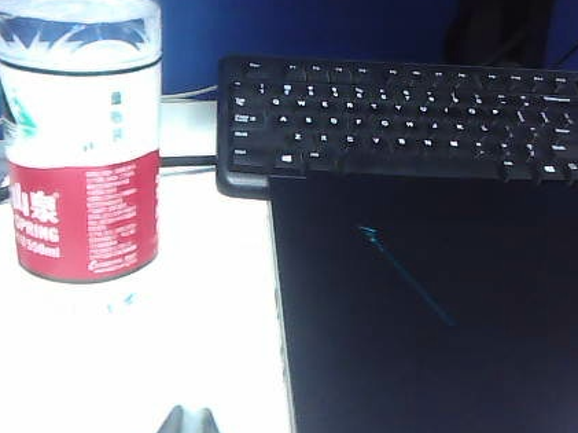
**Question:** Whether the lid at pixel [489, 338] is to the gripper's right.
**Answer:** yes

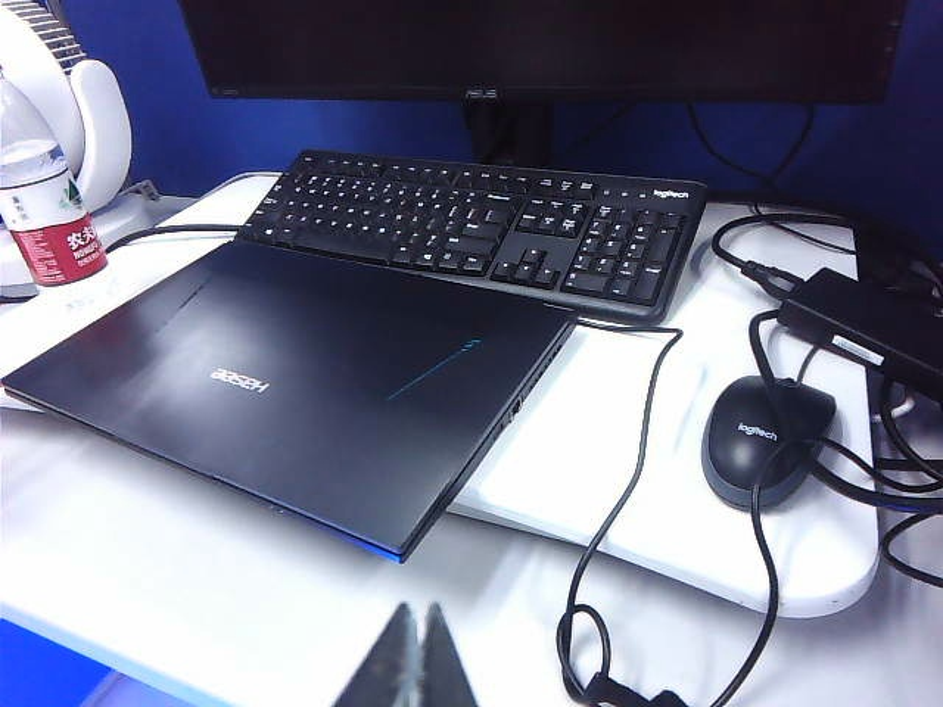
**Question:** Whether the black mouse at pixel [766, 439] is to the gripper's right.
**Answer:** yes

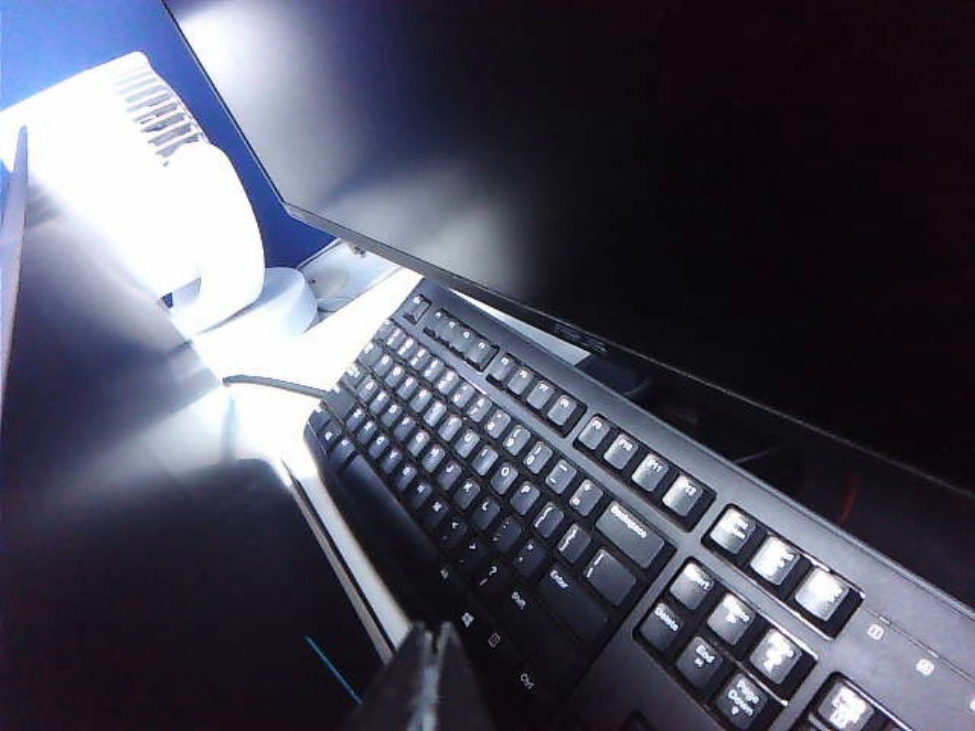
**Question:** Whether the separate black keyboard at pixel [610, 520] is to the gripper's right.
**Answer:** yes

